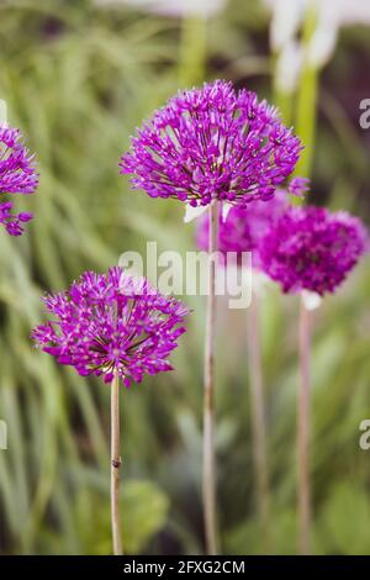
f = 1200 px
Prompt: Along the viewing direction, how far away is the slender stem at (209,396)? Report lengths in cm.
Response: 61.9

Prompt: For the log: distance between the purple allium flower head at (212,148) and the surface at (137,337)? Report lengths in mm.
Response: 93

